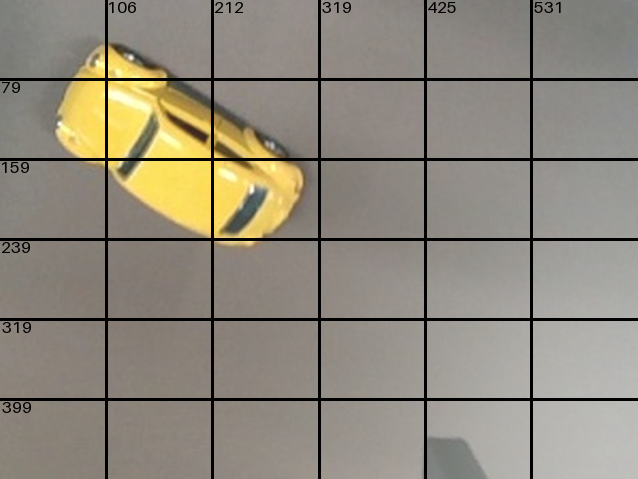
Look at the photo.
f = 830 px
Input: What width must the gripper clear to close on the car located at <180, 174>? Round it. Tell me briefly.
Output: 5 centimeters or so.
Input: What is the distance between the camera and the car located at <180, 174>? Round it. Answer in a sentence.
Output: That's 33 centimeters.
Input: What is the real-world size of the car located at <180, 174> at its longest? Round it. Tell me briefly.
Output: 10 centimeters end to end.
